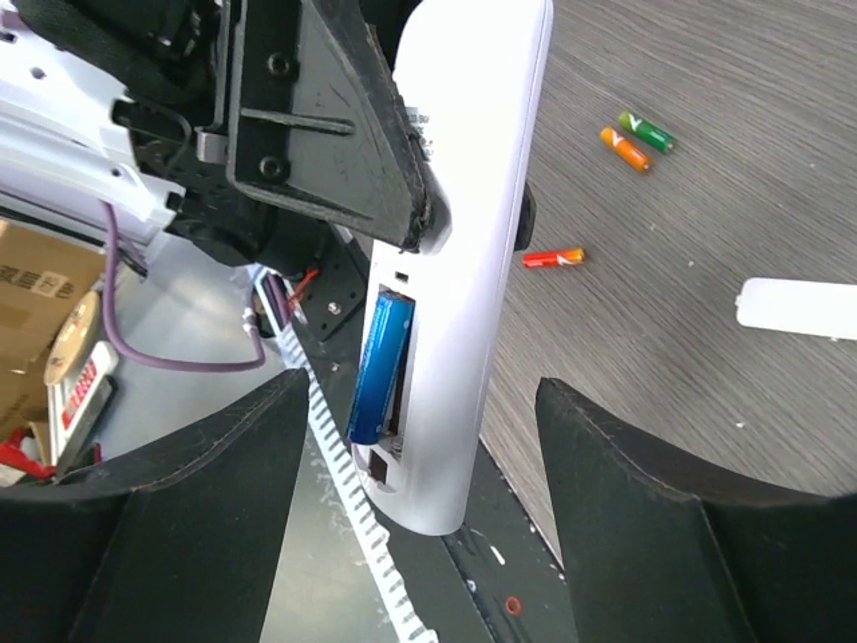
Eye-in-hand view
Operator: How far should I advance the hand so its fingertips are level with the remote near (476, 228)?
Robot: ~0.4 inches
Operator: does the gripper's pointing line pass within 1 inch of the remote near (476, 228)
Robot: no
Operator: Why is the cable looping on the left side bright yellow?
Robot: That cable is actually purple, not yellow.
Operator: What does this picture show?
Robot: A robotic gripper is holding a white remote with an open battery compartment over a table with a few loose, colourful batteries on it.
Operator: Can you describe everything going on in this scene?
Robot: A black robotic gripper holds a white remote with its battery compartment open and a blue battery inside. Green, orange and red batteries lie on a grey wood-grain table near a white piece that looks like a cover. Dark gripper fingers frame the bottom of the view, and a cardboard box and other clutter sit off to the left.
